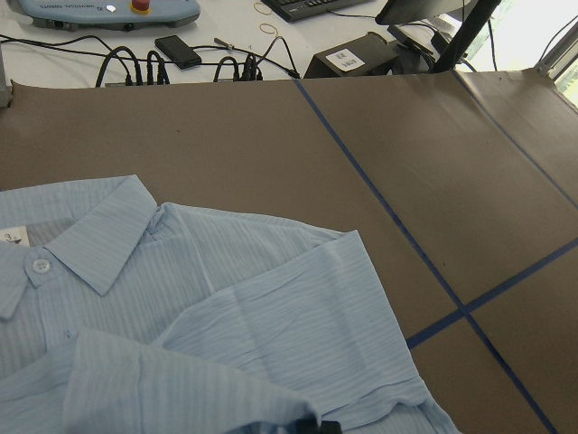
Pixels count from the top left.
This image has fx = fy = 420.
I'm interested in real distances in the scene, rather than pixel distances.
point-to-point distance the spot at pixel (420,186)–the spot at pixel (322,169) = 0.126 m.
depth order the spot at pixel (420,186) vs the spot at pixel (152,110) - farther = The spot at pixel (420,186).
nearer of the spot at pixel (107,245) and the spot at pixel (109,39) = The spot at pixel (107,245).
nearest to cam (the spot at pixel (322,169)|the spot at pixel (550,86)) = The spot at pixel (322,169).
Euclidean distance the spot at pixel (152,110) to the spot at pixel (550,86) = 0.881 m.
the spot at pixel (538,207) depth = 0.556 m.
